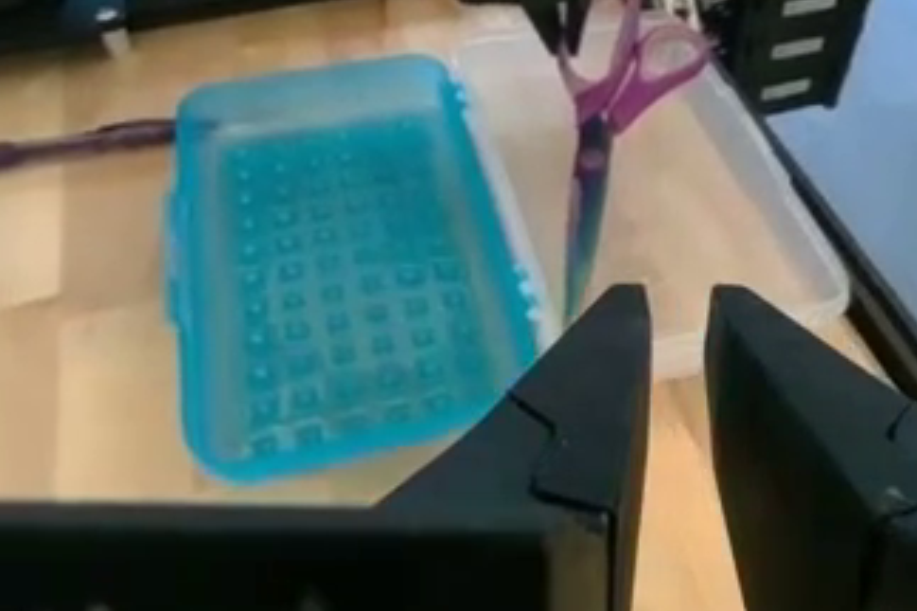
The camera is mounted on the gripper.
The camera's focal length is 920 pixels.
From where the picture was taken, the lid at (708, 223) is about 46.1cm away.
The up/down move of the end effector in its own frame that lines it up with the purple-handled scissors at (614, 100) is 6.1cm down.
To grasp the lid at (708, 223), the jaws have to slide right.
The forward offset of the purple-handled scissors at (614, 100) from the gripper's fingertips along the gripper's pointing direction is 32.0cm.
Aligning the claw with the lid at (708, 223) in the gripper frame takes 4.6cm right and 12.6cm down.
